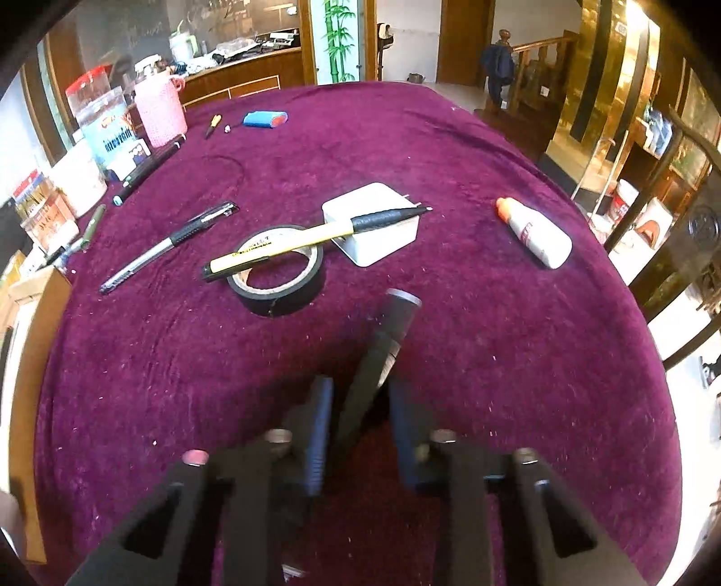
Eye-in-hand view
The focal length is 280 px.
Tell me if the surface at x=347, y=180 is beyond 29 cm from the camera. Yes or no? no
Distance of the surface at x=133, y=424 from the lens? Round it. The depth is 12 cm.
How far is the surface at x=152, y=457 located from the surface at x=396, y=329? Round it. Straight line: 15 cm.
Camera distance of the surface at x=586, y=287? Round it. Somewhere near 15 cm.
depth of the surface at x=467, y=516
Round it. About 5 cm from the camera.
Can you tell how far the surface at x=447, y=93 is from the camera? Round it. Depth: 274 cm.
